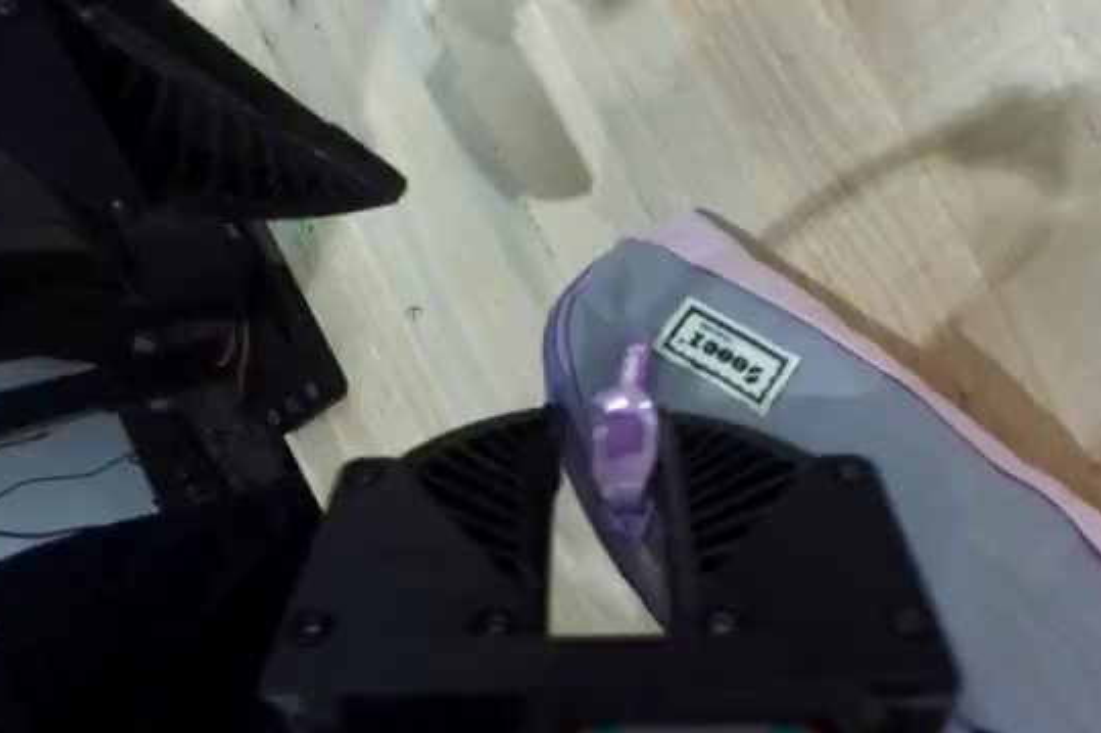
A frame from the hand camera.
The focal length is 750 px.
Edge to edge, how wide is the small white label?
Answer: 1.9 cm
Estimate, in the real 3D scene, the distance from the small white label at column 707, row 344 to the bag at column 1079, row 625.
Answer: 12.0 cm
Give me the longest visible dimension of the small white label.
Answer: 3.9 cm
